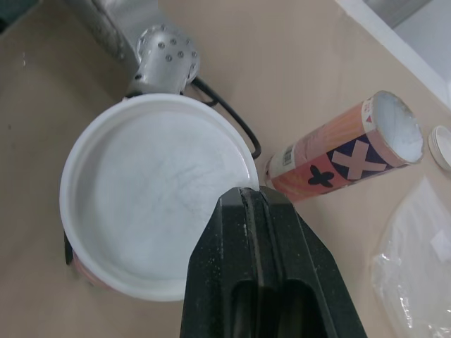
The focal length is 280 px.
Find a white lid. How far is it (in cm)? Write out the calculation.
Pixel: (149, 169)
Opposite edges: (93, 272), (207, 106)
Apparent size = √((207 − 93)² + (272 − 106)²) = 201 px
Physical size ≈ 6.6 cm
Depth = focal length × physical size ÷ apparent size = 280 × 6.6 ÷ 201 = 9.2 cm
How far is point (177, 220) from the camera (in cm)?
10.2
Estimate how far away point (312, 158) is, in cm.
26.8
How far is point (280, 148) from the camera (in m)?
0.359
